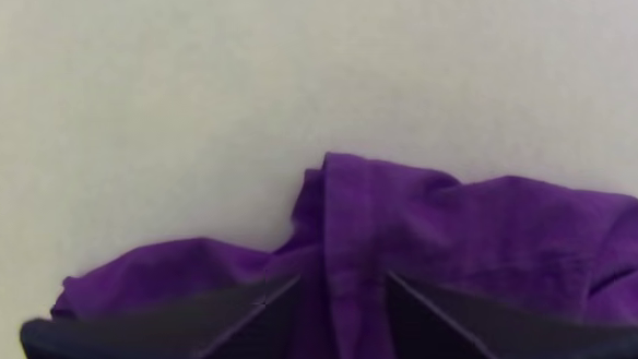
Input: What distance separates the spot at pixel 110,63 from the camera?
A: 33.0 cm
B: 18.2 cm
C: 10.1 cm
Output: B
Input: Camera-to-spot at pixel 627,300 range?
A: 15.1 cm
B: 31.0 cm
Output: A
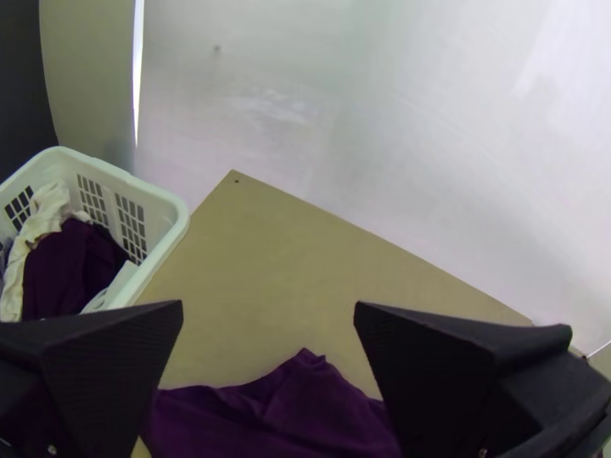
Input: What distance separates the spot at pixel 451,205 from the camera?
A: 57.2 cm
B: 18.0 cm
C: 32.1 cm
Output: A
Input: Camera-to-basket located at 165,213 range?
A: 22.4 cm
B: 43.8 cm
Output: B
